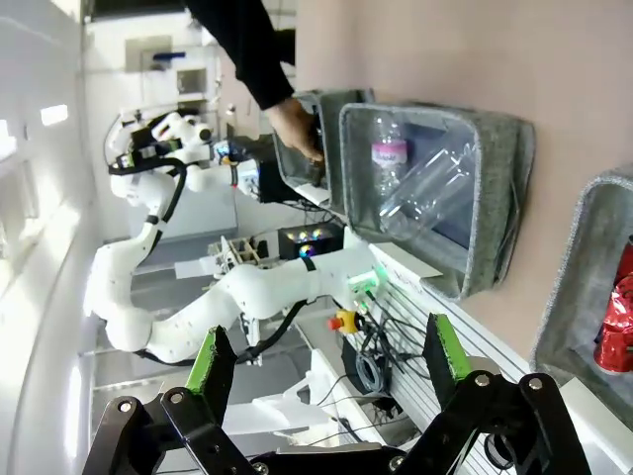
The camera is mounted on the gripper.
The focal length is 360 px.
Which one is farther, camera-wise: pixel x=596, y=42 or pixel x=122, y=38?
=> pixel x=122, y=38
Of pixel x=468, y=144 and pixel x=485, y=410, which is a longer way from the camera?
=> pixel x=468, y=144
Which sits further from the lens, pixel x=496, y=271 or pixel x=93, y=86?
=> pixel x=93, y=86
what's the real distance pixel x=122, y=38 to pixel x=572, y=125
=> 520.5 centimeters
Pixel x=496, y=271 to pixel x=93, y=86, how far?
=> 521.4 centimeters
